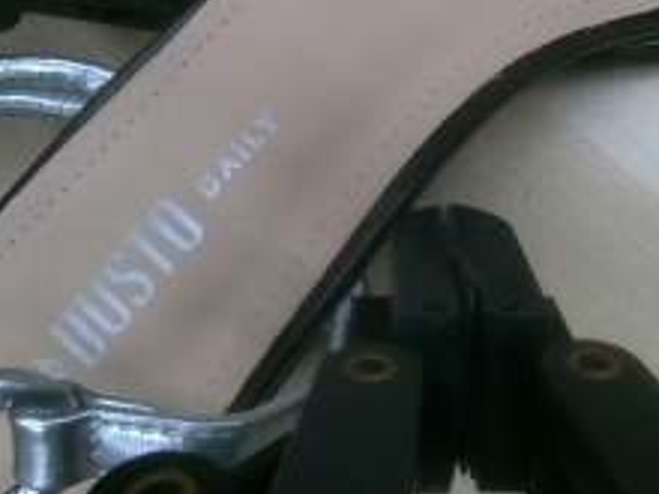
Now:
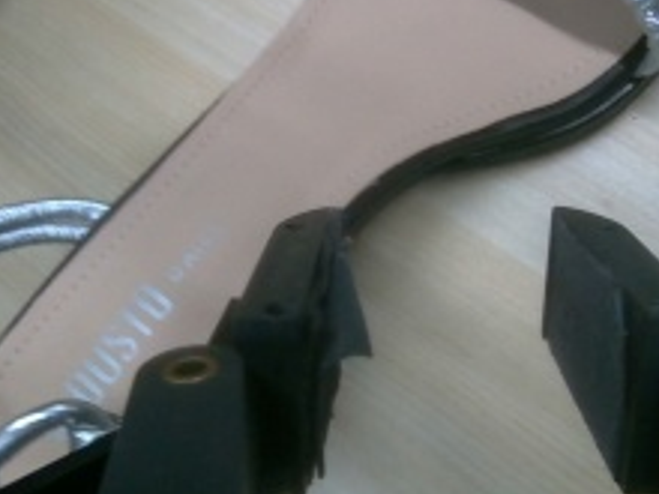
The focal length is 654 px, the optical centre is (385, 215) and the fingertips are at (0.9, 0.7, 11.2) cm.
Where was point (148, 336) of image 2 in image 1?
[168, 274]
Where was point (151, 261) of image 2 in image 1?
[173, 164]
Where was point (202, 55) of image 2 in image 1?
out of view
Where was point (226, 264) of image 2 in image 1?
[280, 181]
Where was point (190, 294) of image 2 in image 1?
[228, 219]
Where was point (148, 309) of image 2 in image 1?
[169, 235]
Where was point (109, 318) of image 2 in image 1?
[114, 242]
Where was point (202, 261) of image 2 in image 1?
[245, 172]
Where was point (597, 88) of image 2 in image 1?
out of view
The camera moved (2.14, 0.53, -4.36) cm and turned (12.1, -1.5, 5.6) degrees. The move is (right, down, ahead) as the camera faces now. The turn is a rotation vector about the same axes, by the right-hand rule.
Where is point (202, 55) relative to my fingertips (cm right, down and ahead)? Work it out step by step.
Same point in image 1: out of view, so can't triangulate
Estimated depth ≈ 19.7 cm
Right of the camera = (x − centre x) × depth / focal length = (202 − 385) × 19.7 / 654 = -5.5 cm
Down from the camera = (y − centre y) × depth / focal length = (55 − 215) × 19.7 / 654 = -4.8 cm
From the fingertips = (right, down, depth) − fingertips = (-5.5, -4.8, 19.7) − (0.9, 0.7, 11.2) = (-6.4, -5.5, 8.5) cm
Would closing now pinch that exact spot? no
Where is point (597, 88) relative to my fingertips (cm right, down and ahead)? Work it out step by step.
Same point in image 1: out of view, so can't triangulate
Estimated depth ≈ 16.0 cm
Right of the camera = (x − centre x) × depth / focal length = (597 − 385) × 16.0 / 654 = 5.2 cm
Down from the camera = (y − centre y) × depth / focal length = (88 − 215) × 16.0 / 654 = -3.1 cm
From the fingertips = (right, down, depth) − fingertips = (5.2, -3.1, 16.0) − (0.9, 0.7, 11.2) = (4.3, -3.8, 4.8) cm
Would closing now pinch that exact spot? no
